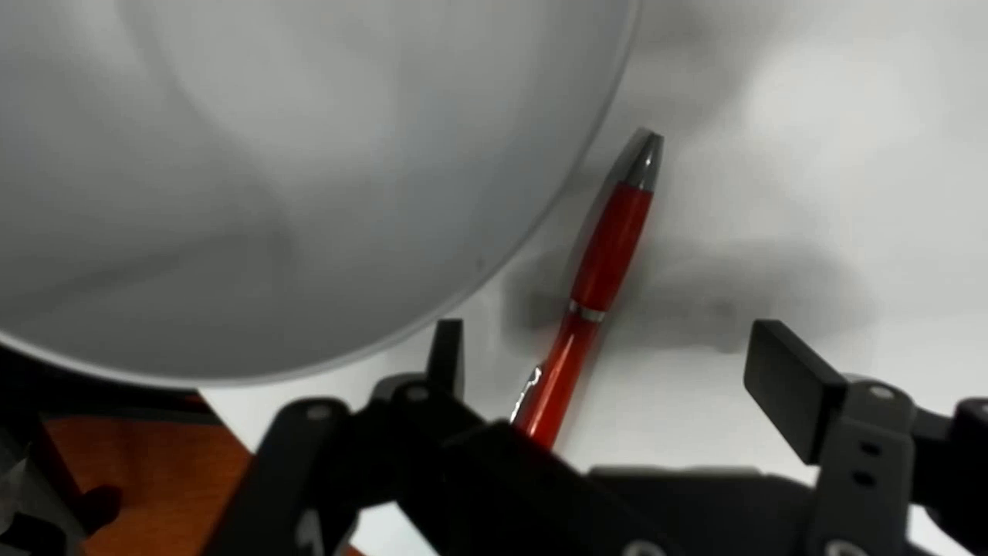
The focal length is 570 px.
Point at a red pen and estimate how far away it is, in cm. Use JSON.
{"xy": [609, 254], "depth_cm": 16.5}
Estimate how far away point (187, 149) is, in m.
0.156
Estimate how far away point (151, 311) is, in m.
0.129
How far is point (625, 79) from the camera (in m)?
0.158
